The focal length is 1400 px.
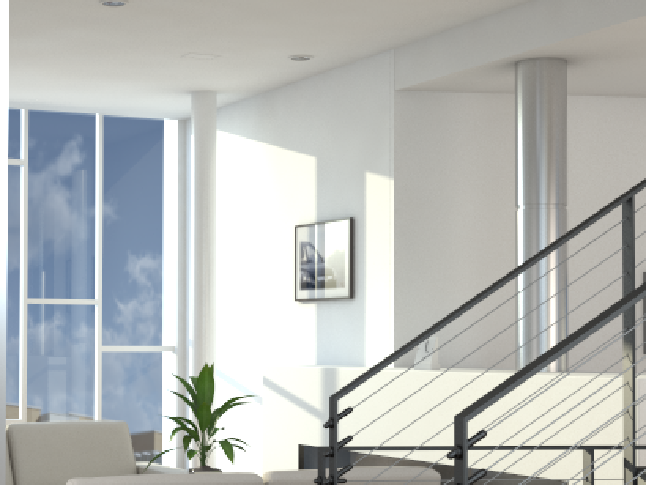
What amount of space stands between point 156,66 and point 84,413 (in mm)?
2475

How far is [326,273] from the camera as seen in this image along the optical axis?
742 cm

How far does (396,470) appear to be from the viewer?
4.51 meters

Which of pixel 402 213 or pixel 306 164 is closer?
pixel 402 213

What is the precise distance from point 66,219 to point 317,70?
2.11m

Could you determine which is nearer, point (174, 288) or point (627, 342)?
point (627, 342)

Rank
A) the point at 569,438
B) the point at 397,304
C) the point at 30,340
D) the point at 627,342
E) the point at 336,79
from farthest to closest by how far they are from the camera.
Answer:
the point at 30,340 > the point at 336,79 > the point at 397,304 > the point at 569,438 > the point at 627,342

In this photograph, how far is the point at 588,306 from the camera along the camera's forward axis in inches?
281

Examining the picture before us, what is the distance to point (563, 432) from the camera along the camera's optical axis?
5338mm

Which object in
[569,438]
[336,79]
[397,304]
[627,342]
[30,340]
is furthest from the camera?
[30,340]

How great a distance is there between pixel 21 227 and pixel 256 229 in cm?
151

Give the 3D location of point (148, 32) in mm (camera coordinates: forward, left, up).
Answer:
(6490, 808, 978)

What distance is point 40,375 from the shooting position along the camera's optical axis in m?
8.50

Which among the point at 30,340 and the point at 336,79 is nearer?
the point at 336,79

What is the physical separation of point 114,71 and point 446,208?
1.91m

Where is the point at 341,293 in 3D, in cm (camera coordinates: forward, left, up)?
(728, -9, -27)

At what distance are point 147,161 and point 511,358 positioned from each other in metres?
3.02

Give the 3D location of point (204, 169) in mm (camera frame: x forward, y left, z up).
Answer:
(7999, 680, 420)

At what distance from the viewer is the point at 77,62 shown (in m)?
7.14

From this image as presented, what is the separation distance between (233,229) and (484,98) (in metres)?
1.97

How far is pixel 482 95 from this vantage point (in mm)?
7085

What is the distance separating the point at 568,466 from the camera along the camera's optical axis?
531 cm

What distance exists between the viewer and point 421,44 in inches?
267
